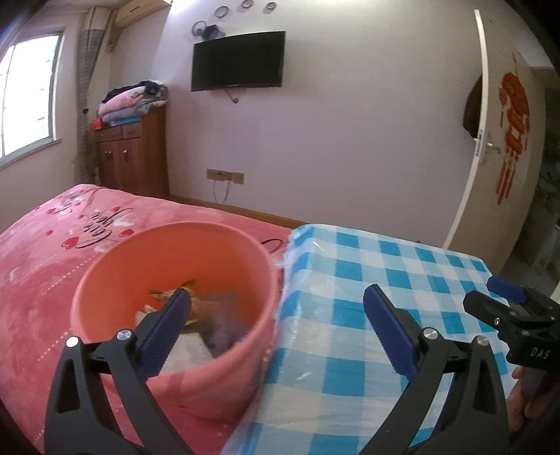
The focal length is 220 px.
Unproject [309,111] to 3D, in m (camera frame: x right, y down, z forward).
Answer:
(0.220, -0.774, 1.266)

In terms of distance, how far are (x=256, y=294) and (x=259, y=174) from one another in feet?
4.703

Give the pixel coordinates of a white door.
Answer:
(504, 139)

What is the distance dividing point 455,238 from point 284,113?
1368mm

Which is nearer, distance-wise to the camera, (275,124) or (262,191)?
(275,124)

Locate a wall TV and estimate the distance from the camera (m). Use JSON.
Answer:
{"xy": [238, 61], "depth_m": 1.124}

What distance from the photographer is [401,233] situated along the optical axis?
146.0cm

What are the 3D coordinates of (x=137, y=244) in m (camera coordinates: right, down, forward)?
(-0.182, 0.020, 0.236)

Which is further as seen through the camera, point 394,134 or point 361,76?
point 394,134

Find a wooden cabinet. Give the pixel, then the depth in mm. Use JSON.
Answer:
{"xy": [135, 158], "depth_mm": 1495}

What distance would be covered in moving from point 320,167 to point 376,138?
1.457 feet

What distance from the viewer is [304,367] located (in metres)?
0.233

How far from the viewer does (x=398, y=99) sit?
1.040 meters

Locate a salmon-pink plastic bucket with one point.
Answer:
(181,367)

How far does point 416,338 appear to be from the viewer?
0.201 feet

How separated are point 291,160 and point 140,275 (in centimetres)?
137.6

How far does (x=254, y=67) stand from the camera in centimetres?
112.3

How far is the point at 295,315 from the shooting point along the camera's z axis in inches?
12.09

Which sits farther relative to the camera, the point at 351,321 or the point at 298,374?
the point at 351,321

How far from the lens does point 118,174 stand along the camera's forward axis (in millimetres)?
1636

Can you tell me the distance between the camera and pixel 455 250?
0.993 metres

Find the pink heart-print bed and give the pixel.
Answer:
[52,252]
